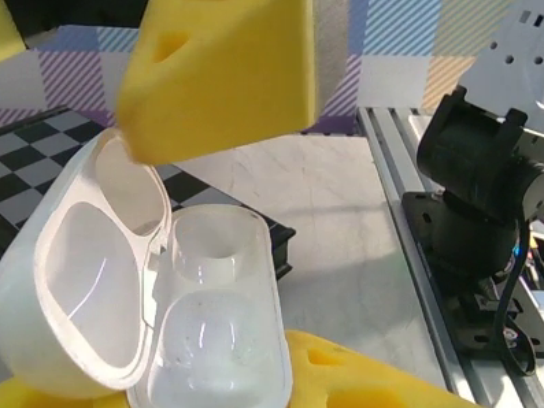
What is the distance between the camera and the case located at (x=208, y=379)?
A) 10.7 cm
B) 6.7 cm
B
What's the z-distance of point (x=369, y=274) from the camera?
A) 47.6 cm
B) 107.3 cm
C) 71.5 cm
A
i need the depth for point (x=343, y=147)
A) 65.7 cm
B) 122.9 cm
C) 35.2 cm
A
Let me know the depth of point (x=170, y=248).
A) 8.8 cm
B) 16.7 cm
A
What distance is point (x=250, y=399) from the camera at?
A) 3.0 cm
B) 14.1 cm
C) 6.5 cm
C
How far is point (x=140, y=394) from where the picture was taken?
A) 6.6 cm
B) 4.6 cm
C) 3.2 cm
A
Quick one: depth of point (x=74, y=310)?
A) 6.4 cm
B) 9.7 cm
A
